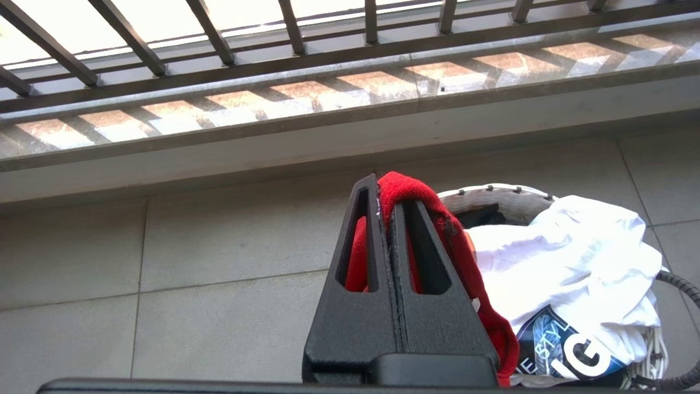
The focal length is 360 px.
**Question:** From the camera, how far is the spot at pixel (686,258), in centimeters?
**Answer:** Looks like 75.5 cm.

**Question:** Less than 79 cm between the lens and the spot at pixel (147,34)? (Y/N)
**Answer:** Y.

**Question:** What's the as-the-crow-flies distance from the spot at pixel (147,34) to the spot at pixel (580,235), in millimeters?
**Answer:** They're about 732 mm apart.

